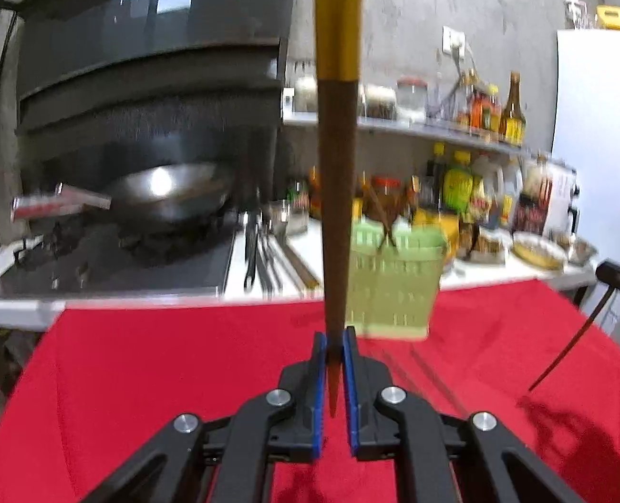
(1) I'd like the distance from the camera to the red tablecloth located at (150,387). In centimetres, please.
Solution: 28
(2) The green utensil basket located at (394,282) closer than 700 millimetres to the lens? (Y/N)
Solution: Y
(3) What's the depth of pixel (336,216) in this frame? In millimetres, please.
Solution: 61
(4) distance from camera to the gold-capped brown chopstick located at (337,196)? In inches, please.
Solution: 2
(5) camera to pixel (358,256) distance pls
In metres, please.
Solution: 0.34
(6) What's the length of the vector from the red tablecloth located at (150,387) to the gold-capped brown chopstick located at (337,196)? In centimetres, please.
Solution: 33
